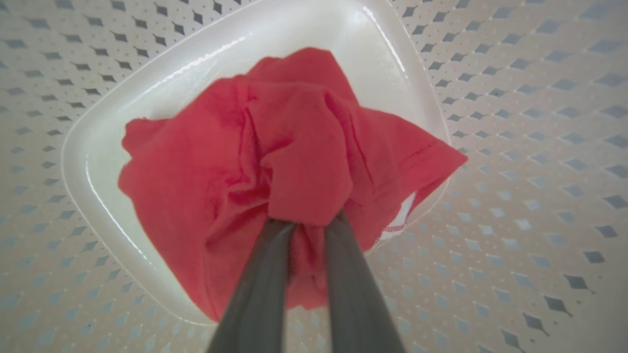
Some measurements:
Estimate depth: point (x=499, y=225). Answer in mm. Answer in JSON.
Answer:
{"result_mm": 147}
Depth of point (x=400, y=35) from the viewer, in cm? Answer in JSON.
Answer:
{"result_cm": 17}
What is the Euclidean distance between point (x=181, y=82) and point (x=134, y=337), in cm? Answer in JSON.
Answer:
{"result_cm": 17}
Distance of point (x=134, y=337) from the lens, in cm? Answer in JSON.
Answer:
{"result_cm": 15}
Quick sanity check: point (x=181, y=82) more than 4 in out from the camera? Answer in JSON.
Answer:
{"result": true}
